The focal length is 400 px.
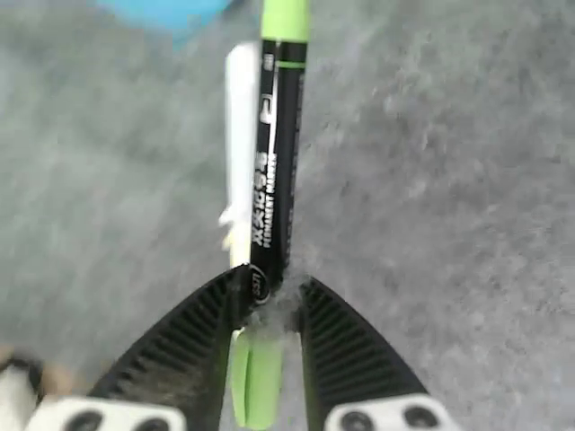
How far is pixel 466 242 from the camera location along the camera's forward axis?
19.9cm

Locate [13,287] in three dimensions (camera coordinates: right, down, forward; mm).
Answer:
(-136, 35, 195)

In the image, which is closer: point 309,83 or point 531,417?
point 309,83

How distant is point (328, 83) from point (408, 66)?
34mm

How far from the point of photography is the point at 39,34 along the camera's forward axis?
0.157 metres

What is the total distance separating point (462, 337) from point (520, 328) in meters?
0.032

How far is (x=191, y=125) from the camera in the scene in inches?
6.79

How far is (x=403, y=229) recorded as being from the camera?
0.194 metres

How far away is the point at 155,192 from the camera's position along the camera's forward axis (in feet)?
0.595

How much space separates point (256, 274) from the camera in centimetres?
12.4

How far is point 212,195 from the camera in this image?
18.3 cm

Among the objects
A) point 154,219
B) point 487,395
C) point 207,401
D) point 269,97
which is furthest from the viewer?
point 487,395

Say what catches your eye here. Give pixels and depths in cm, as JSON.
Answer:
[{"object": "black marker", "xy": [275, 180], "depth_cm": 11.3}, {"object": "white pen", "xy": [242, 135], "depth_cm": 17.4}]

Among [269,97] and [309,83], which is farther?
[309,83]

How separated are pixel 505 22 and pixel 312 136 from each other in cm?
9.0

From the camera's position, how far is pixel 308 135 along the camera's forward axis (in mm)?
176

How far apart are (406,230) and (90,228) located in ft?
0.483

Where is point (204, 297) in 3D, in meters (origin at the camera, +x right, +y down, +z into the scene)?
(-0.025, 0.022, 0.110)
